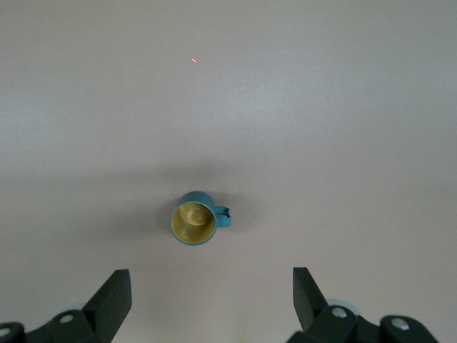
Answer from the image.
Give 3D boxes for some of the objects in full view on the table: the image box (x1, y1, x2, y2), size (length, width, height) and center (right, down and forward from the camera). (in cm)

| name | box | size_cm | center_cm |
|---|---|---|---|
| blue mug | [170, 191, 231, 246] | [9.4, 9.1, 8.9] | [-5.8, 8.6, 53.0] |

